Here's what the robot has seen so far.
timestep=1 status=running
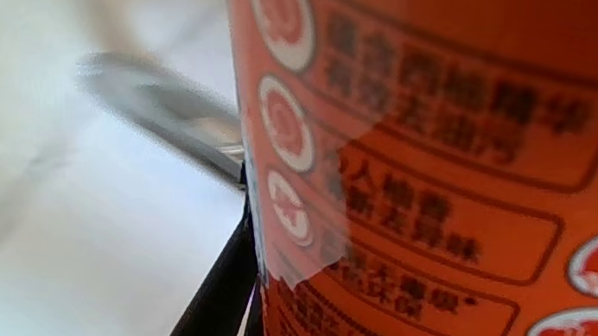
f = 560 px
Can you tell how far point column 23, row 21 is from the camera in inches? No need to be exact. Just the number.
16
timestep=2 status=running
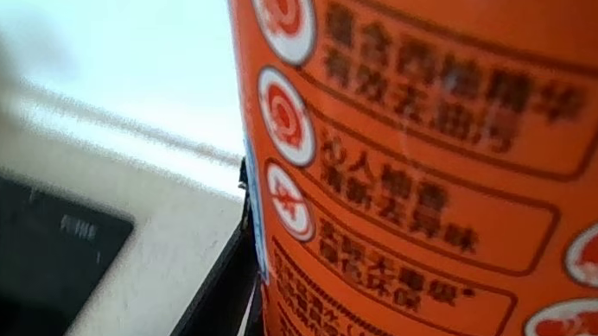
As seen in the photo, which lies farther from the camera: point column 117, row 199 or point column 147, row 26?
point column 117, row 199
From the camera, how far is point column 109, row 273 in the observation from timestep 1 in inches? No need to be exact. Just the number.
20
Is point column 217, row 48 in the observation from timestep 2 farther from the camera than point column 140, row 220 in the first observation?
no
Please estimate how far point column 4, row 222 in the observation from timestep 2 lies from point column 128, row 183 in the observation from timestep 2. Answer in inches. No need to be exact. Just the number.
4
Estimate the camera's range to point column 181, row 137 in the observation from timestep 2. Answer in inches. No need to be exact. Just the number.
20
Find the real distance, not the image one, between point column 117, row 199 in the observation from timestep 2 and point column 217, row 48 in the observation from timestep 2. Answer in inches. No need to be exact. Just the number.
7
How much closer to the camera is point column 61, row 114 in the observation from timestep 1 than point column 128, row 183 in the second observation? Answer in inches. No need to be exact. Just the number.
3
